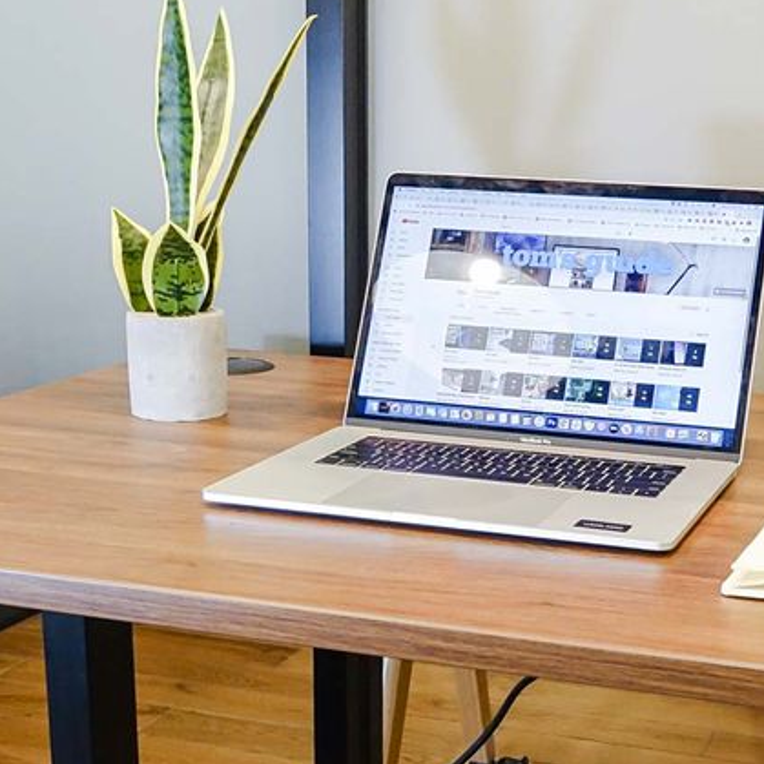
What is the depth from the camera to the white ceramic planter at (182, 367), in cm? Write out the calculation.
Edge pixels: (176, 316), (176, 423)
Physical size across the line of sight: about 9.6 cm
Size in the image = 423 - 316 = 107 px
Focal length: about 1480 px
Depth = focal length * physical size / size in the image = 1480 * 9.6 / 107 = 132.8 cm
